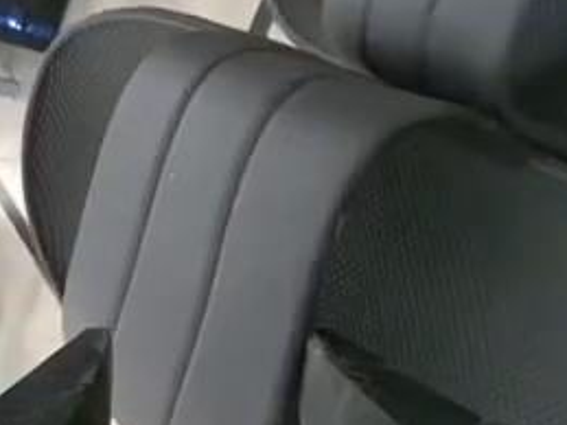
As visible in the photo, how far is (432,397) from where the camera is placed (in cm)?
8.3

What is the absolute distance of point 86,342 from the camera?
9.4cm

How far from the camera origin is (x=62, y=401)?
74 millimetres

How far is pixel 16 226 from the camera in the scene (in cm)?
264.7

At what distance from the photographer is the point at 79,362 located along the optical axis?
8.6 cm

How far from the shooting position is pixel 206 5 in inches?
75.54

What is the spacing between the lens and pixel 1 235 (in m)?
2.736

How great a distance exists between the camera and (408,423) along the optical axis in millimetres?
75

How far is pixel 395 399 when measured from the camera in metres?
0.081
